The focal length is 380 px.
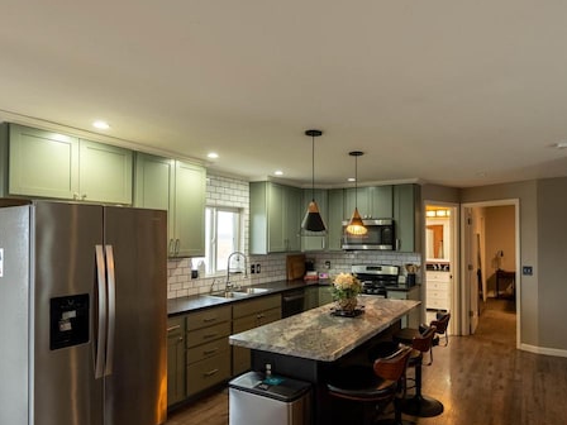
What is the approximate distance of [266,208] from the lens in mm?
5092

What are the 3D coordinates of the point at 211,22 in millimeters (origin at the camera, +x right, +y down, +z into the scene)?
(-268, -733, 1547)

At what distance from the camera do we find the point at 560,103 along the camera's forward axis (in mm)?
2199

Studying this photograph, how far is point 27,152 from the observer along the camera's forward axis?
9.28ft

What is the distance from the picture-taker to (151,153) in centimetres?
363

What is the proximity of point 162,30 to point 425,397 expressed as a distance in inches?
141

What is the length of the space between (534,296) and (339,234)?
282 centimetres

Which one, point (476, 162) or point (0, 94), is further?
point (476, 162)

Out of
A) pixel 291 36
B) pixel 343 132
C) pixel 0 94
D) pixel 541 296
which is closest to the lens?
pixel 291 36

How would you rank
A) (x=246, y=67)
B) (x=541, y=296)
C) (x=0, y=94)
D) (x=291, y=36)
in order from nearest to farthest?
1. (x=291, y=36)
2. (x=246, y=67)
3. (x=0, y=94)
4. (x=541, y=296)

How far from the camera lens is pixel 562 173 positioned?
4505 mm

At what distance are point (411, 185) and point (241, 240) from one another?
2.43 metres

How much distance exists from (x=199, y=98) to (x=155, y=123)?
673 millimetres

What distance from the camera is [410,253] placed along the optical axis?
5228 mm

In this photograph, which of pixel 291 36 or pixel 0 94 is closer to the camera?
pixel 291 36

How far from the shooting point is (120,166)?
3383mm

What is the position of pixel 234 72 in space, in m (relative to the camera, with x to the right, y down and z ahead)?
(-0.23, -0.70, 1.98)

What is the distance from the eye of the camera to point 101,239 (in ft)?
9.06

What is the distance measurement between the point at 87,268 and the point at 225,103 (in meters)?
1.45

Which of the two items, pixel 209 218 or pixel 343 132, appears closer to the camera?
pixel 343 132

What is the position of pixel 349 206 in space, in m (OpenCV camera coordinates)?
(1.00, -0.08, 5.56)

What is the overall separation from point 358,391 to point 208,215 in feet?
10.2

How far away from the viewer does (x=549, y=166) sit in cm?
400
